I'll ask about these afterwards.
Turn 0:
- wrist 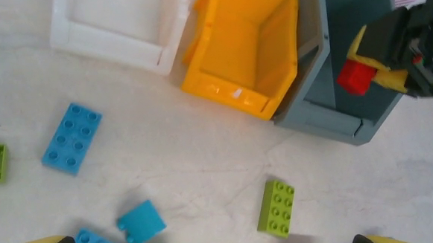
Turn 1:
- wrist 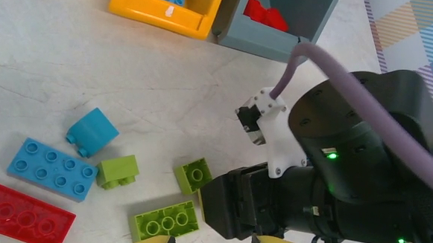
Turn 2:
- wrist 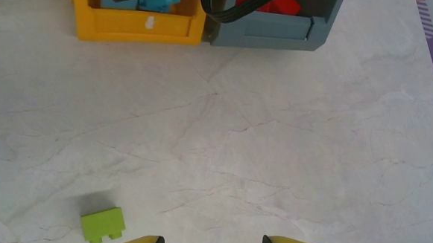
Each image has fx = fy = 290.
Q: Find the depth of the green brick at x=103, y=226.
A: 232 mm
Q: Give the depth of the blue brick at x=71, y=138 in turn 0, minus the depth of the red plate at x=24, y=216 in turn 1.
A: 47 mm
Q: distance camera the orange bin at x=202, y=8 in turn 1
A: 360 mm
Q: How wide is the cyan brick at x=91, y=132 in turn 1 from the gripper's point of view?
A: 39 mm
